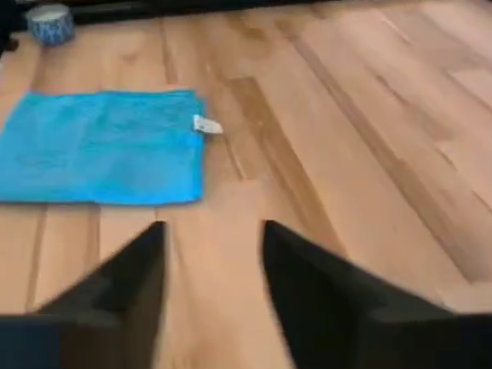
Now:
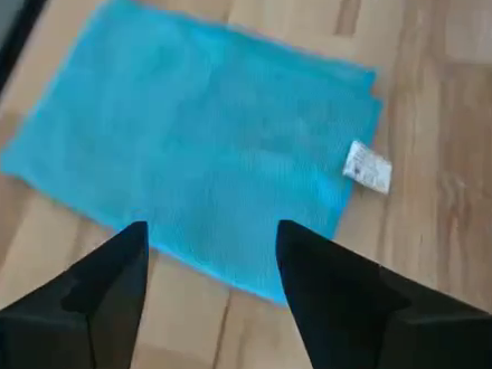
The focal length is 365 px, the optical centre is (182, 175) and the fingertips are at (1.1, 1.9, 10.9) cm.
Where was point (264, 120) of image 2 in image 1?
[139, 122]
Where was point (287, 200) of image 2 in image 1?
[169, 151]
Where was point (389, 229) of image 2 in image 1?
[232, 149]
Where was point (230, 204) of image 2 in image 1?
[136, 164]
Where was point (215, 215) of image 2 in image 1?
[129, 172]
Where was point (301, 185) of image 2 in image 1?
[174, 141]
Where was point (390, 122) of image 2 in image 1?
[212, 108]
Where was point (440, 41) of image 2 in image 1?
[221, 73]
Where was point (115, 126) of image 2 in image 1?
[47, 150]
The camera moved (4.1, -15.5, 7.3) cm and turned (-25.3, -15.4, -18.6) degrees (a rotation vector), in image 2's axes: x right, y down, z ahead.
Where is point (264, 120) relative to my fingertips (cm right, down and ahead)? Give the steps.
Same point in image 1: (139, 122)
Lens distortion: small
Corrected for the turn = (139, 122) rotated by (25.3, 15.4, 18.6) degrees = (293, -63)
Disparity in y = -63 − 120 = -183 px
Pixels from centre = -63 − 175 = -238 px
Depth = (focal length × move down − pixels from centre × move ahead) ÷ disparity = (365 × (-15.5) − (-238) × 7.3) ÷ (-183) = (-5657.5 − (-1737.4)) ÷ (-183) = -3920.1 ÷ (-183) = 21.4 cm
Right of the camera = (x − centre x) × depth ÷ focal length = (264 − 182) × 21.4 ÷ 365 = 4.8 cm
Down from the camera = (y − centre y) × depth ÷ focal length = (120 − 175) × 21.4 ÷ 365 = -3.2 cm
Offset = (right, down, depth) − fingertips = (4.8, -3.2, 21.4) − (1.1, 1.9, 10.9) = (3.7, -5.1, 10.5) cm
Between the fingers? no
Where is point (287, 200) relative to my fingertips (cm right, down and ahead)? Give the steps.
Same point in image 1: (169, 151)
Lens distortion: small
Corrected for the turn = (169, 151) rotated by (25.3, 15.4, 18.6) degrees = (314, -15)
Disparity in y = -15 − 200 = -215 px
Pixels from centre = -15 − 175 = -190 px
Depth = (focal length × move down − pixels from centre × move ahead) ÷ disparity = (365 × (-15.5) − (-190) × 7.3) ÷ (-215) = (-5657.5 − (-1387)) ÷ (-215) = -4270.5 ÷ (-215) = 19.9 cm
Right of the camera = (x − centre x) × depth ÷ focal length = (287 − 182) × 19.9 ÷ 365 = 5.7 cm
Down from the camera = (y − centre y) × depth ÷ focal length = (200 − 175) × 19.9 ÷ 365 = 1.4 cm
Offset = (right, down, depth) − fingertips = (5.7, 1.4, 19.9) − (1.1, 1.9, 10.9) = (4.6, -0.5, 9.0) cm
Between the fingers? no
